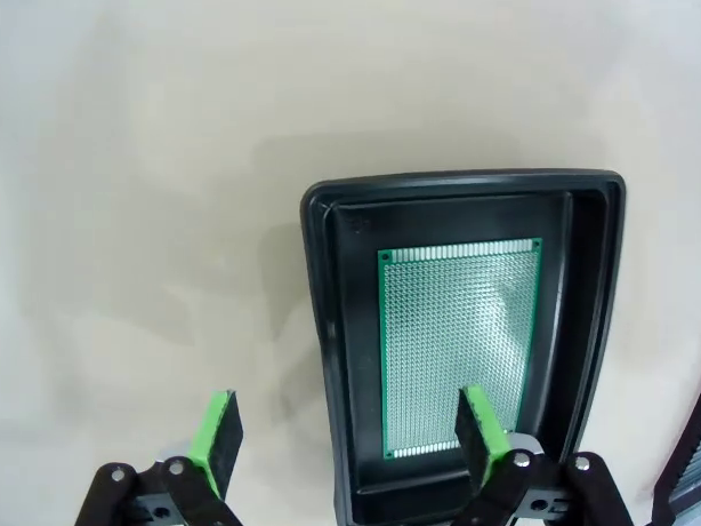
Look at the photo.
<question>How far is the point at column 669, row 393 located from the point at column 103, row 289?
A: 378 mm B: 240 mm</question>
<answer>A</answer>
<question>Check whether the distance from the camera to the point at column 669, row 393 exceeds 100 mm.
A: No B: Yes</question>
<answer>B</answer>
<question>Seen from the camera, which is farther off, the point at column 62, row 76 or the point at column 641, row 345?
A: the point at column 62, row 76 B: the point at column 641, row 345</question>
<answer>B</answer>
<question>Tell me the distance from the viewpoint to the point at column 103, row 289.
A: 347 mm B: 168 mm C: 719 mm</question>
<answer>B</answer>
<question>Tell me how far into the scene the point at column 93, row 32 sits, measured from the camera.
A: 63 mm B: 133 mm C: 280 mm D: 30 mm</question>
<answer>B</answer>
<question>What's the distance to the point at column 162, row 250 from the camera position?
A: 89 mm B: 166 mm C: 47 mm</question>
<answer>B</answer>
